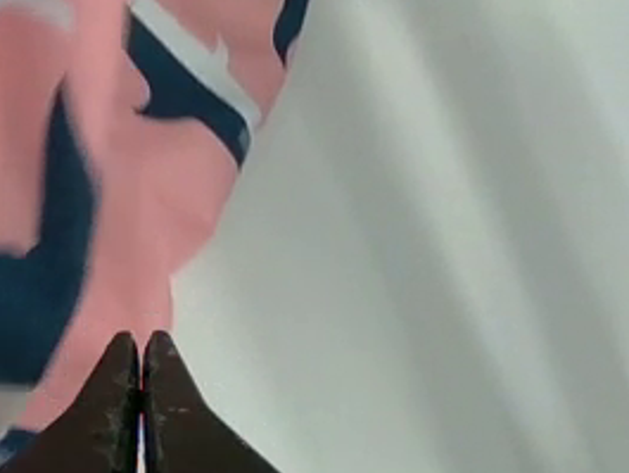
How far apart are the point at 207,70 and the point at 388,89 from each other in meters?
0.11

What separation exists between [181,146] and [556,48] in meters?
0.28

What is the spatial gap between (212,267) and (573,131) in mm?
257

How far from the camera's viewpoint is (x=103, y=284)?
29.3cm

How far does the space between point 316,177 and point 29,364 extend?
0.567 feet

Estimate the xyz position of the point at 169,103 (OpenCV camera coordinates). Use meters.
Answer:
(-0.054, -0.049, 0.334)

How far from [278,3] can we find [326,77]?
3.8 cm

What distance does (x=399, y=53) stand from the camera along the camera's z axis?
0.45 metres

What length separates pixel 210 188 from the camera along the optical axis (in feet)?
1.11

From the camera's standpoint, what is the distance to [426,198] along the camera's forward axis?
426mm

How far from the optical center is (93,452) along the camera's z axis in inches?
3.65

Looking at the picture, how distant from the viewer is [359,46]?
432 mm

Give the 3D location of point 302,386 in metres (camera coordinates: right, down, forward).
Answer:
(-0.006, 0.055, 0.348)

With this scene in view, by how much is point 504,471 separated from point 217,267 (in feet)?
0.51

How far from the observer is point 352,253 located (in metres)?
0.39

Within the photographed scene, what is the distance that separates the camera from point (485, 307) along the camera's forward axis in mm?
427

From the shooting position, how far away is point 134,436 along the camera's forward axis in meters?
0.10

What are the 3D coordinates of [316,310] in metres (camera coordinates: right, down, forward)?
(-0.001, 0.028, 0.365)
